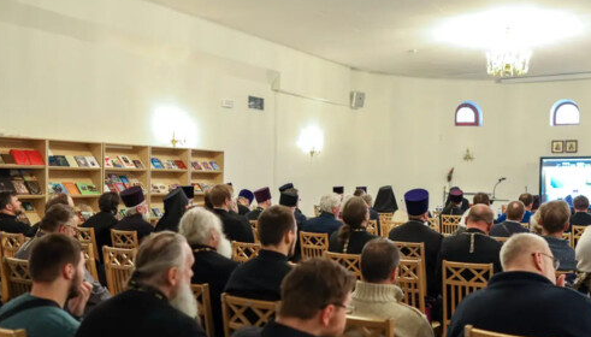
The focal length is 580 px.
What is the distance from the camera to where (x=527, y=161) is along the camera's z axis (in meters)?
14.7

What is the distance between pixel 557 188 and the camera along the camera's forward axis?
46.4 feet

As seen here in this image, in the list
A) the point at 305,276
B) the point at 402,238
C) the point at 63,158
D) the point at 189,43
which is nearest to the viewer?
the point at 305,276

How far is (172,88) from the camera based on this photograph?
9.84 meters

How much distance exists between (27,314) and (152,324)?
2.09ft

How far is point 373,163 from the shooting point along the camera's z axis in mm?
15112

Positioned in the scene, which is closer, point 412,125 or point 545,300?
point 545,300

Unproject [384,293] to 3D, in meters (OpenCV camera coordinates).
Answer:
(0.38, 0.53, 2.42)

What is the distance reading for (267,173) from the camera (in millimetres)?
11781

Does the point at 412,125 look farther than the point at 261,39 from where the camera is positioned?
Yes

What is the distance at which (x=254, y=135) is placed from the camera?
11.5m

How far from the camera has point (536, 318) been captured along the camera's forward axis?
6.89 feet

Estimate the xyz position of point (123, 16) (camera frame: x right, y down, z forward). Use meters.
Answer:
(-2.52, -2.23, 8.90)

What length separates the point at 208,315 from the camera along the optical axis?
9.77ft

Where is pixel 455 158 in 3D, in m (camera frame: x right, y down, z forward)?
(4.28, -0.28, 15.32)

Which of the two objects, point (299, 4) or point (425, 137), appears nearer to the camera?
point (299, 4)

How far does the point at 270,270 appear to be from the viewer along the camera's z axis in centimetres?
292

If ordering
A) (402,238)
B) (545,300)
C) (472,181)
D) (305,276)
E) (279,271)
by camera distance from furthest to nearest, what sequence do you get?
(472,181), (402,238), (279,271), (545,300), (305,276)

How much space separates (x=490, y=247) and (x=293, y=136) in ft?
28.1

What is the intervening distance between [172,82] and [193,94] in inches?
18.7

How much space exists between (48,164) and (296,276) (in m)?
6.92

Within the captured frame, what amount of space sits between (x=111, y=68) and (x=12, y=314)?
7.12m

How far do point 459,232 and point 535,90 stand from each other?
38.0 feet
